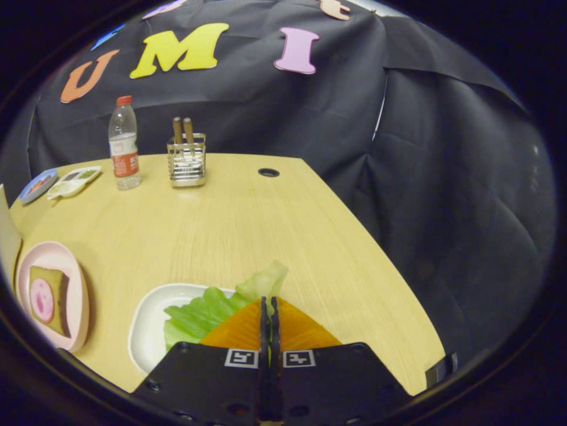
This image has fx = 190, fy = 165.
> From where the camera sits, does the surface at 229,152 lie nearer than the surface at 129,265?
Nope.
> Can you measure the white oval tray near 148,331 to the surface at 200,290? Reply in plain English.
Taking depth into account, the white oval tray near 148,331 and the surface at 200,290 are 8.4 cm apart.
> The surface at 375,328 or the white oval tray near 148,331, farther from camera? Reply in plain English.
Of the surface at 375,328 and the white oval tray near 148,331, the one farther from the camera is the surface at 375,328.
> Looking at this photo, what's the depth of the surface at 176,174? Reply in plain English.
The camera is separated from the surface at 176,174 by 34.1 cm.
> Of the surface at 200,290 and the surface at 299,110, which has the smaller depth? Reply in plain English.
The surface at 200,290 and the surface at 299,110 differ in depth, and the closer of them is the surface at 200,290.
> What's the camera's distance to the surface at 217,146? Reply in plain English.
Seen from the camera, the surface at 217,146 lies at a depth of 66.4 cm.
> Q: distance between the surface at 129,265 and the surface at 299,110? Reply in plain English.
Straight-line distance, the surface at 129,265 to the surface at 299,110: 76.7 cm.
